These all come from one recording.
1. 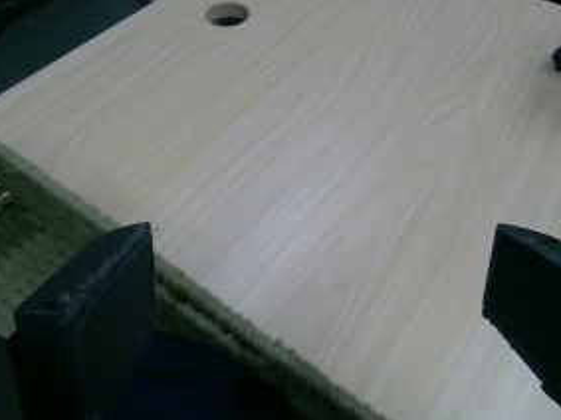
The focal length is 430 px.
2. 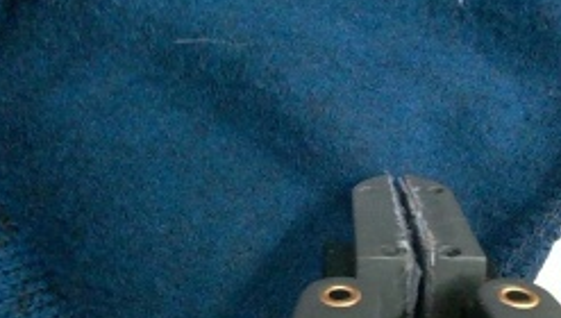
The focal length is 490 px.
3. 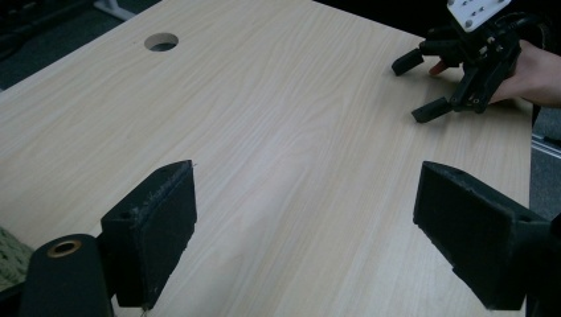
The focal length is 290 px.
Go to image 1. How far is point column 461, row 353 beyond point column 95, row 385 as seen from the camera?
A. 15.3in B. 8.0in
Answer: B
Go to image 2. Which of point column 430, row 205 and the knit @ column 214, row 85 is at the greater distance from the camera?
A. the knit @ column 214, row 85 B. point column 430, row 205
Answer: A
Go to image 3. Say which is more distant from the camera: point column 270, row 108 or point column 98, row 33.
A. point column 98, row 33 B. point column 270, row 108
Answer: A
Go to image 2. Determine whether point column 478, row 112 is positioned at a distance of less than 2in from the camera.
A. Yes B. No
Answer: B
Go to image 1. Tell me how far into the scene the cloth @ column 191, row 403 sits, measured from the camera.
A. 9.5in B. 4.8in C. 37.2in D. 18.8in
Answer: A
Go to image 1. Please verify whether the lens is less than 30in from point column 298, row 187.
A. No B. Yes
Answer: B
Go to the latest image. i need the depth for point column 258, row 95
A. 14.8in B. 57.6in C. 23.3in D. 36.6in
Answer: A
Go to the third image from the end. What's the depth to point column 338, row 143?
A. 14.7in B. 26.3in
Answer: A
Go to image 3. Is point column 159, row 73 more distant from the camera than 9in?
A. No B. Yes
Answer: B
